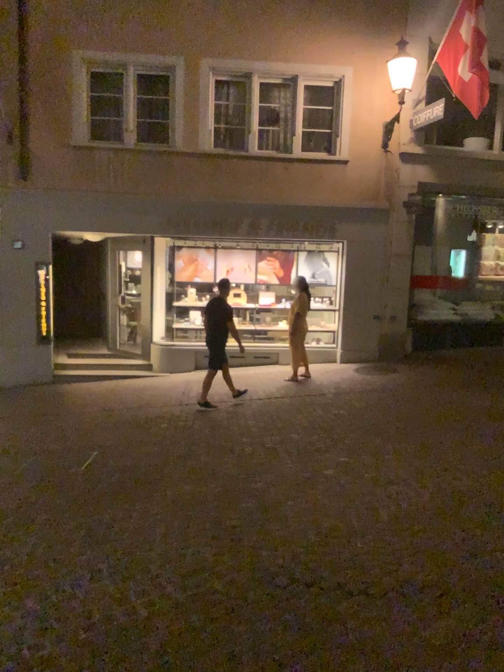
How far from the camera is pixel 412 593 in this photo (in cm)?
287

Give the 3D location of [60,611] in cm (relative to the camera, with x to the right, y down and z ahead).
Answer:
(-97, 144, 285)

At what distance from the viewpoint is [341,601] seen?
2834mm

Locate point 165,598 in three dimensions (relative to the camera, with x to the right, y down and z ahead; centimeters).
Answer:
(-45, 141, 293)

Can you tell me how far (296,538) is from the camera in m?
3.56

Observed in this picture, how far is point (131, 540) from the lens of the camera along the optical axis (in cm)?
362

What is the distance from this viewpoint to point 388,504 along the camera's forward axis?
158 inches

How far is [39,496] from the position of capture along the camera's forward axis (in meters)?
4.51

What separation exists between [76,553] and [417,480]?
258 cm

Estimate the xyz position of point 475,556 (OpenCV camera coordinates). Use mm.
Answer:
(1284, 1305, 3219)

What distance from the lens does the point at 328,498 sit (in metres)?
4.18

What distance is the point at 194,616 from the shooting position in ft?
9.04

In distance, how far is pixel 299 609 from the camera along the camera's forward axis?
9.13ft

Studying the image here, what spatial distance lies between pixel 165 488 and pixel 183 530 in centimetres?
86
